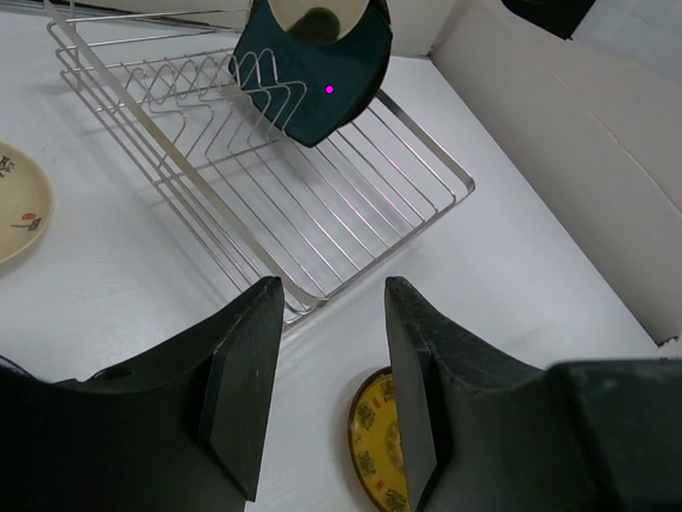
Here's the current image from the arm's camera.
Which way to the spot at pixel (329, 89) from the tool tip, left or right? Left.
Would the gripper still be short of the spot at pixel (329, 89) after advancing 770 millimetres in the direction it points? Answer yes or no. No.
